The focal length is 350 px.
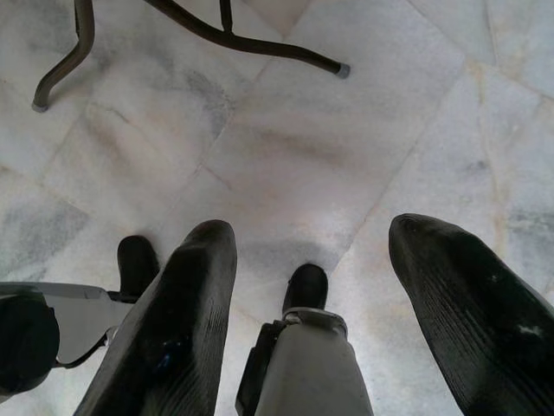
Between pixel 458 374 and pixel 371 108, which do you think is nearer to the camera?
pixel 458 374

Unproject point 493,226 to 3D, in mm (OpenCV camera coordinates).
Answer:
(390, 33, 634)

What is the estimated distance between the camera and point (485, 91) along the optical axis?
2.157ft

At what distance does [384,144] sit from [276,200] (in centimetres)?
22.8

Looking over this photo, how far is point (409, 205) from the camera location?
2.107 ft

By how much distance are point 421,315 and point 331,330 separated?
0.192m

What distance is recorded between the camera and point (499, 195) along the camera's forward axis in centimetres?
63.6

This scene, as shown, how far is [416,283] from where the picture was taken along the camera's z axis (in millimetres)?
86

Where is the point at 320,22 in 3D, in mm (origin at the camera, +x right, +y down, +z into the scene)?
(83, -367, 689)

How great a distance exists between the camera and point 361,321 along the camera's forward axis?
62.6 centimetres

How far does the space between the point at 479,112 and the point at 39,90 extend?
0.813 metres

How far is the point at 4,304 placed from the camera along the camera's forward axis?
31.1 centimetres

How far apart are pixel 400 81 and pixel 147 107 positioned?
495mm

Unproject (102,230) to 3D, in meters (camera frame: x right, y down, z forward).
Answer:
(-0.340, 0.043, 0.676)

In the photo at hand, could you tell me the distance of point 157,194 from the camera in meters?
0.675

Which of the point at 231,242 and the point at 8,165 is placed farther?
the point at 8,165

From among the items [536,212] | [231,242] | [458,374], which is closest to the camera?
[458,374]

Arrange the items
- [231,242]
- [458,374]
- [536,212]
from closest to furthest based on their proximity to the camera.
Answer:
1. [458,374]
2. [231,242]
3. [536,212]

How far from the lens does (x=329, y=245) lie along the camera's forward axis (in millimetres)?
643

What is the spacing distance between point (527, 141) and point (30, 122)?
3.164 ft

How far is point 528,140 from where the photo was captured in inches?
25.28

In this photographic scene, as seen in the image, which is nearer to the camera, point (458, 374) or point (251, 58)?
point (458, 374)

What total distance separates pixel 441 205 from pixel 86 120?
70.6 centimetres
